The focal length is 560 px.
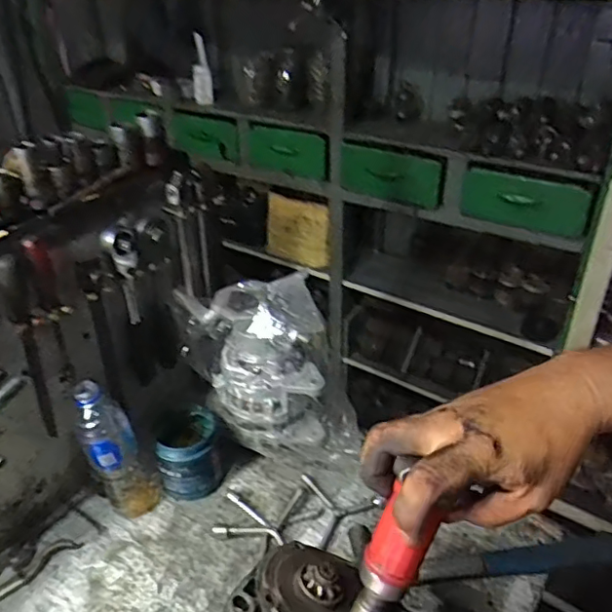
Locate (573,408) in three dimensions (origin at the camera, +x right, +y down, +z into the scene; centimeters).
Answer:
(17.4, 6.7, 36.5)

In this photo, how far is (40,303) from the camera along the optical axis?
0.63m

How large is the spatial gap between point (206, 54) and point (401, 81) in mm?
638

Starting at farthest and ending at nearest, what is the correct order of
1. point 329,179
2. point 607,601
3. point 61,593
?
point 329,179
point 607,601
point 61,593

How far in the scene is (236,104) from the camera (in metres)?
1.66

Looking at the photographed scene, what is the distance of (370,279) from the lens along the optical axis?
1.76m

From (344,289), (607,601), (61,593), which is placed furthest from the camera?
(344,289)

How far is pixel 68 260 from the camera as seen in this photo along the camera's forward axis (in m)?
0.66

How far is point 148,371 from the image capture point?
0.81m

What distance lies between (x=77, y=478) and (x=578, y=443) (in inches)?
26.44

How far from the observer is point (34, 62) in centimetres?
200.2

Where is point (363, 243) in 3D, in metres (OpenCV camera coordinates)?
(0.188, -0.204, 1.811)

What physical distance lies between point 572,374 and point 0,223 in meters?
0.55

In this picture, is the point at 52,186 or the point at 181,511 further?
the point at 181,511

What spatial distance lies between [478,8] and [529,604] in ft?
3.58

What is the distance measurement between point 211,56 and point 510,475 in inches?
65.94

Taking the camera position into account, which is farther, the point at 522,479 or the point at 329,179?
the point at 329,179

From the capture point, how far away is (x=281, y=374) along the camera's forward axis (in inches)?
29.47

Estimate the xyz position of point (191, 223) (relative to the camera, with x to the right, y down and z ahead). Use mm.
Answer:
(-158, -114, 767)

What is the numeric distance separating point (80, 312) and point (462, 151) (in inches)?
38.15

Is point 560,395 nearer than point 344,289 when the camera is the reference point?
Yes

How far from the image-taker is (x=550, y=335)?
1493mm

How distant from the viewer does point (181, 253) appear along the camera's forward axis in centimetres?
77.5
